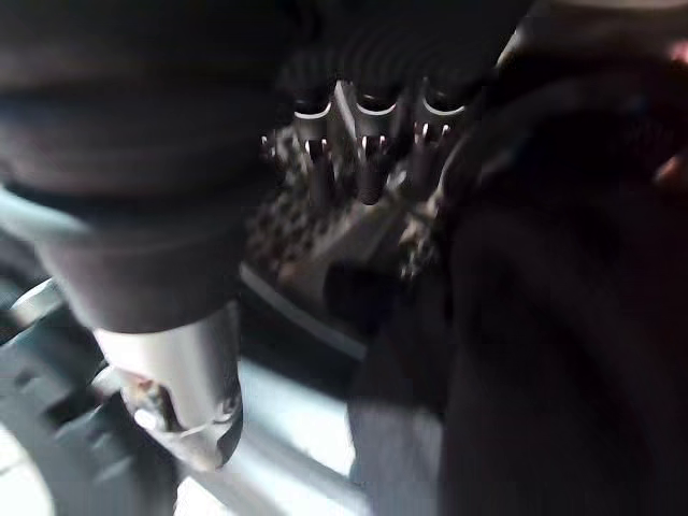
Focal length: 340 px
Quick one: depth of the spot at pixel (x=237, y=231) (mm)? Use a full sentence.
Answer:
Seen from the camera, the spot at pixel (x=237, y=231) lies at a depth of 71 mm.
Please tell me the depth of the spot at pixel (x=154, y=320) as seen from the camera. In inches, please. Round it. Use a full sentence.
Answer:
The spot at pixel (x=154, y=320) lies at roughly 3 in from the camera.
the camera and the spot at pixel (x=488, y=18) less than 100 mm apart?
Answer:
Yes
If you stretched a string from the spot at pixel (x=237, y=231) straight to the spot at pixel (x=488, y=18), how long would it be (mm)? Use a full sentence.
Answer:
The 3D distance between the spot at pixel (x=237, y=231) and the spot at pixel (x=488, y=18) comes to 66 mm.
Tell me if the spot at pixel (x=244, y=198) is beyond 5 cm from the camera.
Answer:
Yes
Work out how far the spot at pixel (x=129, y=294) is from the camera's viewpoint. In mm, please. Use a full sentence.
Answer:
The spot at pixel (x=129, y=294) is at a depth of 67 mm.
